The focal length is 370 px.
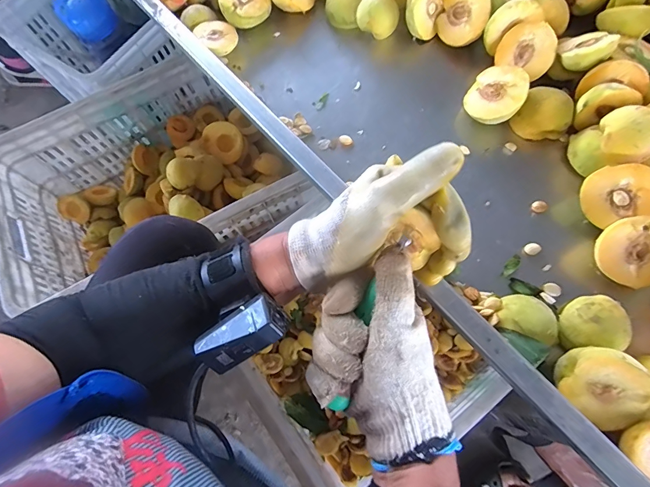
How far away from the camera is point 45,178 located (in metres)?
0.771

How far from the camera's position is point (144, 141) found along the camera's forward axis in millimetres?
817

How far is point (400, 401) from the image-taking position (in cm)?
23.9

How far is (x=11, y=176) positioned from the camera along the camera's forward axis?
0.709 metres

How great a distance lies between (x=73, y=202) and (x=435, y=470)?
0.848 meters

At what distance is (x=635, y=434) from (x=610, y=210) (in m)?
0.200

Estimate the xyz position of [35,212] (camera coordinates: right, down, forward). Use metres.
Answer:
(-0.565, -0.060, 0.725)

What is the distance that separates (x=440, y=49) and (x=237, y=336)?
0.456 meters

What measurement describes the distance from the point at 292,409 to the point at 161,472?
32.1 centimetres

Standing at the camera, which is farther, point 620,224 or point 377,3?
point 377,3

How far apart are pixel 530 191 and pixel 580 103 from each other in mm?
106

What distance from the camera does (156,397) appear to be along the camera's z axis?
345mm

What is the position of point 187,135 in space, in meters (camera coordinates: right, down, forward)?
(-0.294, -0.231, 0.794)

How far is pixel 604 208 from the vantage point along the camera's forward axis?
1.204 feet

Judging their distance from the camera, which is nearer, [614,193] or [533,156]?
[614,193]

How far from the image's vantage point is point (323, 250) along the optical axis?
0.889ft

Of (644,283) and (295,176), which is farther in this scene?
(295,176)

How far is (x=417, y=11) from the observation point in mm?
463

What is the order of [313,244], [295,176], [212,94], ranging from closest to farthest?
[313,244] → [295,176] → [212,94]

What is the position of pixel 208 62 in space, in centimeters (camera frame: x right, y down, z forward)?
(-14.4, -22.5, 46.2)

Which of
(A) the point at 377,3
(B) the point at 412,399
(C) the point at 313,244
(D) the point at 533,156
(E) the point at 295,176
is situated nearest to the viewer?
(B) the point at 412,399

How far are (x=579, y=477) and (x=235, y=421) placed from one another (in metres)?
0.567

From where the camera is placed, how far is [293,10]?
521 millimetres
